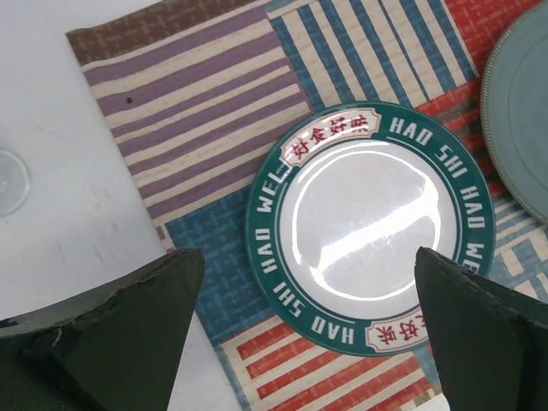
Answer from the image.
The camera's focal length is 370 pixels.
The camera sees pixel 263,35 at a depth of 0.320 m.
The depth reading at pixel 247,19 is 0.322 m.
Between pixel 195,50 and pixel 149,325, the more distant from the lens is pixel 195,50.
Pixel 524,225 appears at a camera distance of 0.304 m.
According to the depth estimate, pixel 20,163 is 0.312 m from the camera.
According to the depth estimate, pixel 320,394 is 0.294 m from the camera.
